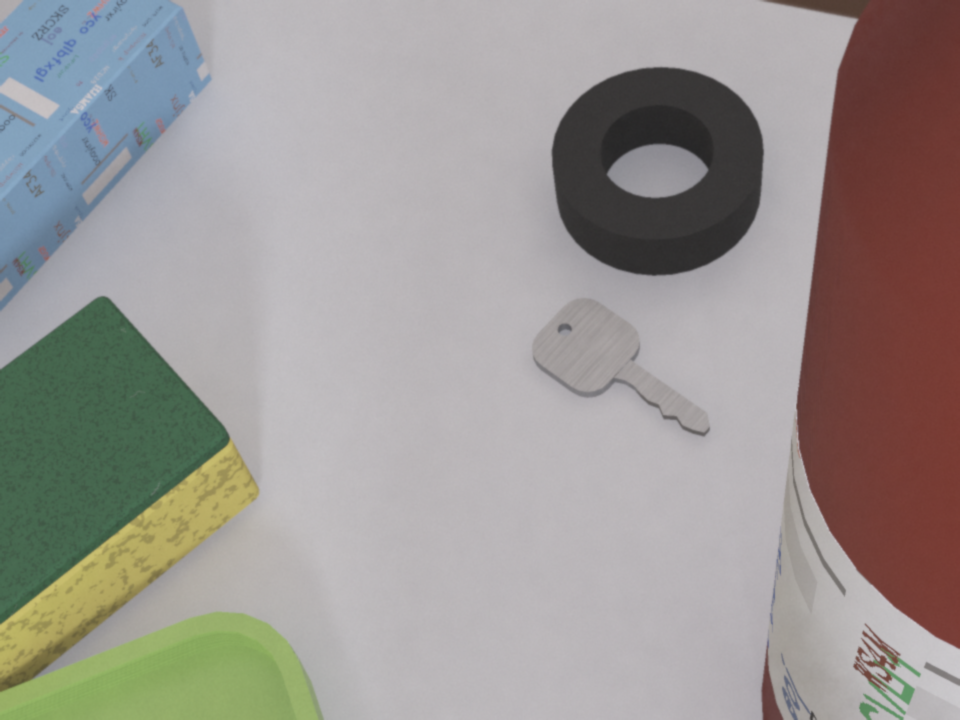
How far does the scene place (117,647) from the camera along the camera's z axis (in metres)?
0.414

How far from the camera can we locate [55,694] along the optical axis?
412 mm

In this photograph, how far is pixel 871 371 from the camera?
0.208 metres

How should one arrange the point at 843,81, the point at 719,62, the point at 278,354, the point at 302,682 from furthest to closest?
the point at 719,62
the point at 278,354
the point at 302,682
the point at 843,81

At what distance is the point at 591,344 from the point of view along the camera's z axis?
452 mm

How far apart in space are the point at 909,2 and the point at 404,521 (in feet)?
0.882

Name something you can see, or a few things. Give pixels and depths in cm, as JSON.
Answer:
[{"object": "key", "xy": [606, 361], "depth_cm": 44.9}]

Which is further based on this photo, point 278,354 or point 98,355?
point 278,354

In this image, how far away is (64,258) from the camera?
0.491m

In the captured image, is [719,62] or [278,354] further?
[719,62]

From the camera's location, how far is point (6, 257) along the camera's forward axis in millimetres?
474

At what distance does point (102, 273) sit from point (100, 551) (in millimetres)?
110

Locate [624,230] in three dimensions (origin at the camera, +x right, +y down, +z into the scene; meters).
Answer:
(0.040, -0.036, 0.451)

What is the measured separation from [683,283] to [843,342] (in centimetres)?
24.9

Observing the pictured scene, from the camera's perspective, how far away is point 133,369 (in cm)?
42.3

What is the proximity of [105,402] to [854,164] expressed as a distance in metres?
0.267

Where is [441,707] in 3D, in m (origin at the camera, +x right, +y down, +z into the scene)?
(-0.010, 0.087, 0.411)

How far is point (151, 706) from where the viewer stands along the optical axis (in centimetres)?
41.7
